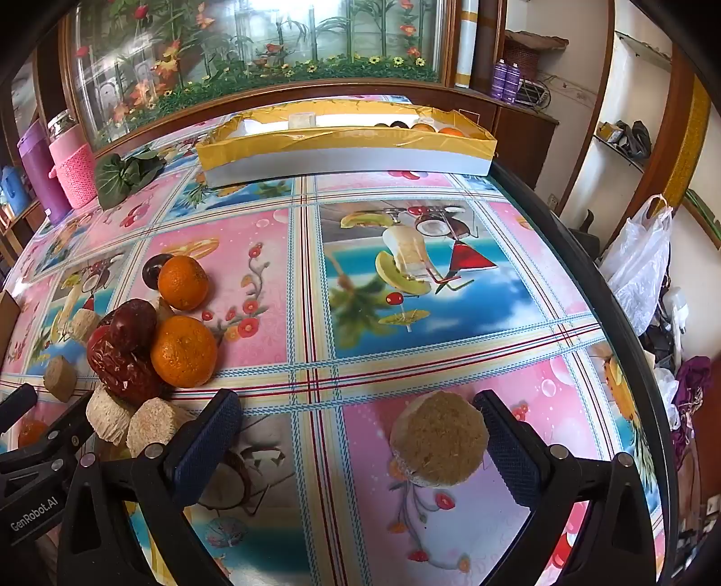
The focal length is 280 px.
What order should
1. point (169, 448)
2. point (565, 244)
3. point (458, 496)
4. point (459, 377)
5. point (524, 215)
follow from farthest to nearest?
point (524, 215) → point (565, 244) → point (459, 377) → point (458, 496) → point (169, 448)

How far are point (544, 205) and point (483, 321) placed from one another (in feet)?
0.54

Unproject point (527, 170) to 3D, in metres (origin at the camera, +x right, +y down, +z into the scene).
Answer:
(0.915, -0.752, 1.127)

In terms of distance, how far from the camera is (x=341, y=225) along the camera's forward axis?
0.609 feet

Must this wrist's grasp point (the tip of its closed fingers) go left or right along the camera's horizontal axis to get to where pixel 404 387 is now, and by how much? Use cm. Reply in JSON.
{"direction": "right", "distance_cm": 2.0}

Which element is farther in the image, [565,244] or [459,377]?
[565,244]

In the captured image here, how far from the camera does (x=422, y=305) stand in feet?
0.47

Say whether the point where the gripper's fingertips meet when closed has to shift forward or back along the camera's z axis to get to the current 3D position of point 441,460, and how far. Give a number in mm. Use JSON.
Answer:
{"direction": "back", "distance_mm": 55}

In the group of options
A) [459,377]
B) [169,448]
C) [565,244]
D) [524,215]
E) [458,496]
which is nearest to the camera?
[169,448]

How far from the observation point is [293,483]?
0.09 meters

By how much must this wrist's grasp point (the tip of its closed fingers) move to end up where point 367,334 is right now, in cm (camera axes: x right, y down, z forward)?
(0.4, -2.5, 0.5)

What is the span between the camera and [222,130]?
0.25 m

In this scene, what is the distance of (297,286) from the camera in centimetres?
15.3

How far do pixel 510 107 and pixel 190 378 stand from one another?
1419 millimetres

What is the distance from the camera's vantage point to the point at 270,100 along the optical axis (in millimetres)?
853

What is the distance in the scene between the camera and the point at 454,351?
0.13 metres

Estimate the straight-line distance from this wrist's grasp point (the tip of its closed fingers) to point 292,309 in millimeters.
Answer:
53

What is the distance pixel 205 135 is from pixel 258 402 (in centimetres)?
45.2

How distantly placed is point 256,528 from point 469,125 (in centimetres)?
39.9

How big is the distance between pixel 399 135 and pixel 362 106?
188 millimetres

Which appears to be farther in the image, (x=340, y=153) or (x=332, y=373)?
(x=340, y=153)

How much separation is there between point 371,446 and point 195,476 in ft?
0.22

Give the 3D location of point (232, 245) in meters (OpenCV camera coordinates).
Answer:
(-0.086, -0.046, 0.175)

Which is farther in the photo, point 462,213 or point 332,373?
point 462,213

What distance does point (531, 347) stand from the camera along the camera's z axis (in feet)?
0.42

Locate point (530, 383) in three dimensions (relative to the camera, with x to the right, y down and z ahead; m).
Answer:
(0.088, 0.036, 0.116)

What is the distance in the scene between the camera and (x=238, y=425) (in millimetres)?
103
